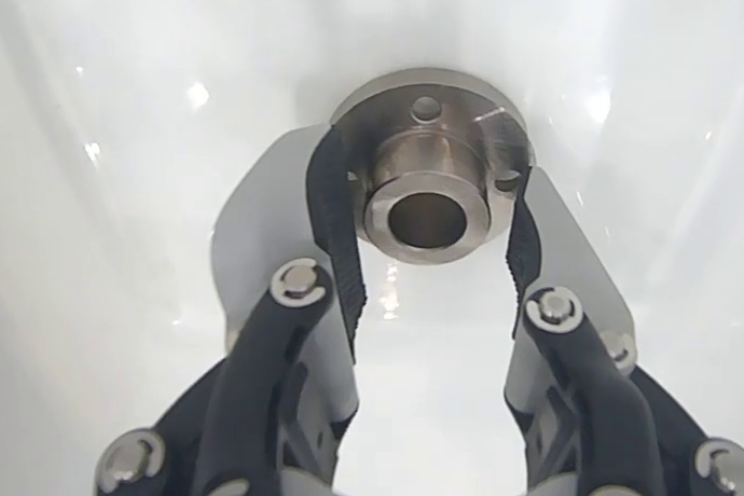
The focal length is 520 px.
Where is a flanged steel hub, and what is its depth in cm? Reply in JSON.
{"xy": [431, 212], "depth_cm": 13.1}
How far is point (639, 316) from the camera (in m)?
0.184
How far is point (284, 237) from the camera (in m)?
0.098
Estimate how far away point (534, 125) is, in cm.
13.2
